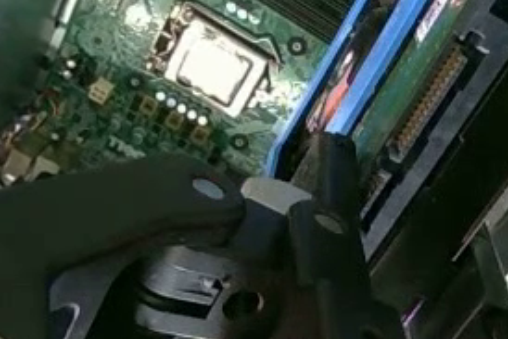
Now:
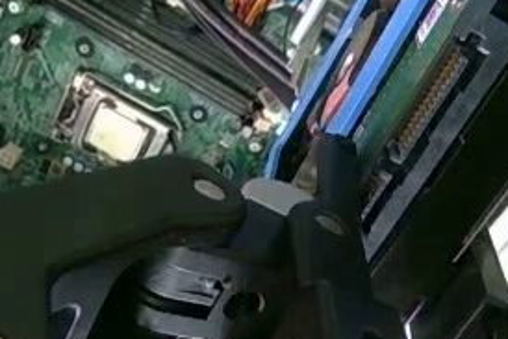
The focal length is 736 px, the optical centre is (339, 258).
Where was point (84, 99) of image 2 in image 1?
[182, 30]
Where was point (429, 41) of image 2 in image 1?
moved
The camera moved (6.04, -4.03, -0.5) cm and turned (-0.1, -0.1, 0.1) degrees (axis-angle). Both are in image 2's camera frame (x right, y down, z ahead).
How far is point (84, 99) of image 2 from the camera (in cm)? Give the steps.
In image 1: (182, 30)
Lens distortion: small
Without the rotation = (182, 30) rotated by (0.1, 0.1, -0.1) degrees = (183, 29)
Parallax in x = 183 - 84 = 99 px
Pixels from centre = 183 - 339 = -156 px
Depth = (focal length * move right - pixels from centre * move ahead) / parallax = (736 * 6.04 - (-156) * (-0.5)) / 99 = (4445.44 - 78) / 99 = 4367.44 / 99 = 44.1 cm
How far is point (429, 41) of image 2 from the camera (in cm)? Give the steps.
In image 1: it moved, so can't triangulate
Depth ≈ 13.8 cm
